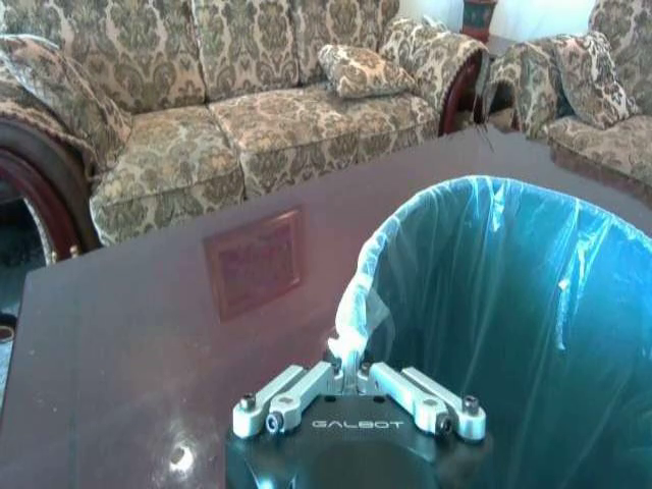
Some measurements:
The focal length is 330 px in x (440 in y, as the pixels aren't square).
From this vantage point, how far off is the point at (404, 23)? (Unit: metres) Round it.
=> 2.04m
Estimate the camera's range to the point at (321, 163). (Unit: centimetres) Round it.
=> 148cm
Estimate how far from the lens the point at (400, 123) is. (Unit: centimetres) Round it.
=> 165cm
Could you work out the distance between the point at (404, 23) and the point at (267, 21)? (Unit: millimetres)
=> 857mm
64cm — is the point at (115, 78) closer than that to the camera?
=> no
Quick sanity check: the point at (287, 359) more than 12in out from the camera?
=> yes
